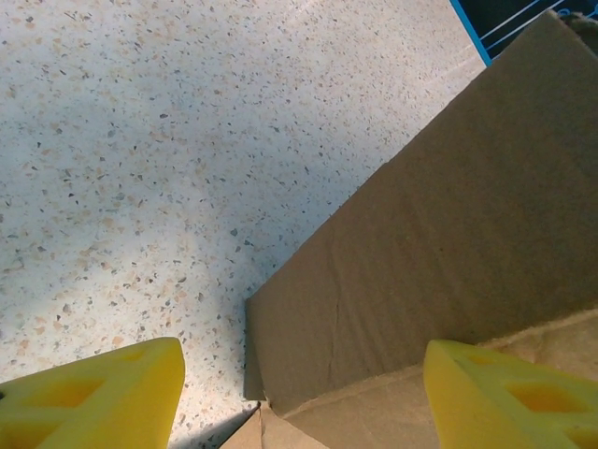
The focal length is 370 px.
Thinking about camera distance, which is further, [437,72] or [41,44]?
[437,72]

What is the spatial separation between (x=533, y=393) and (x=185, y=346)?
0.134 m

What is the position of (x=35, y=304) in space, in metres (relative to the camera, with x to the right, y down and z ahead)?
(-0.097, 0.030, 0.133)

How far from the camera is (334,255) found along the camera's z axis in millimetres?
121

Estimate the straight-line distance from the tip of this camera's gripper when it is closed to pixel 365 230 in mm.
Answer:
40

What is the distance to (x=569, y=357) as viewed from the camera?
2.88 inches

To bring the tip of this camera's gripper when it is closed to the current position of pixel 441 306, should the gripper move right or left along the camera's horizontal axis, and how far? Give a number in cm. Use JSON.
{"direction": "right", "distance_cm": 3.3}

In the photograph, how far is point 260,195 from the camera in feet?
0.686

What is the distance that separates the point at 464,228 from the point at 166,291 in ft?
0.425

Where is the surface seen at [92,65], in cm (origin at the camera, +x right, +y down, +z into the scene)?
(-9.8, -7.5, 17.1)

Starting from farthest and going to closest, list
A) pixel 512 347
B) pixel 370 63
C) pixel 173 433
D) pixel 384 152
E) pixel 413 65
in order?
1. pixel 413 65
2. pixel 370 63
3. pixel 384 152
4. pixel 173 433
5. pixel 512 347

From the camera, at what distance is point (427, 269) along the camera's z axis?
0.294 ft

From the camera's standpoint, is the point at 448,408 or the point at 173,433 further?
the point at 173,433

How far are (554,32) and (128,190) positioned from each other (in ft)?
0.525

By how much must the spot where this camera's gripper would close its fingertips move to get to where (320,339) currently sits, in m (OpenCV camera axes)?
(0.006, 0.006, 0.035)

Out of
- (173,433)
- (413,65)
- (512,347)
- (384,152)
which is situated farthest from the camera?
(413,65)

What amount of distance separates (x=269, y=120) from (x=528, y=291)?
18.9 cm

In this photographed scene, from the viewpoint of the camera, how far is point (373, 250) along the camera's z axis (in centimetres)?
10.5

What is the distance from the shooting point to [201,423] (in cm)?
15.5

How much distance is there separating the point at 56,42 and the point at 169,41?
5.7 centimetres

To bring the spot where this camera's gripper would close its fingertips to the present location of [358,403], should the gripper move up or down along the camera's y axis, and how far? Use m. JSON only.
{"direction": "down", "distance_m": 0.029}

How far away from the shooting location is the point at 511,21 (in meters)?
0.525

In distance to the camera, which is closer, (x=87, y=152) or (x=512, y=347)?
(x=512, y=347)

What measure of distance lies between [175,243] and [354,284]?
9.6 centimetres

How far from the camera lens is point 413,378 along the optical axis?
0.322 ft

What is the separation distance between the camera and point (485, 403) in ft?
0.211

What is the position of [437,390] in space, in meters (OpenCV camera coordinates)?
(0.033, 0.039, 0.085)
